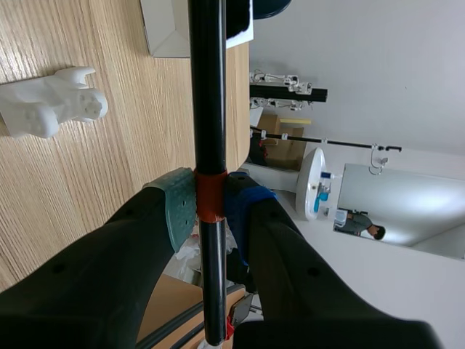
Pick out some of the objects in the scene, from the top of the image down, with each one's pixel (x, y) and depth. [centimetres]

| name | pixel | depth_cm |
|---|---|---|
| white box | [166, 22] | 31.6 |
| white plastic figurine | [37, 107] | 18.6 |
| cardboard box | [282, 154] | 248.8 |
| white sink | [305, 183] | 212.9 |
| wall mirror | [421, 212] | 211.8 |

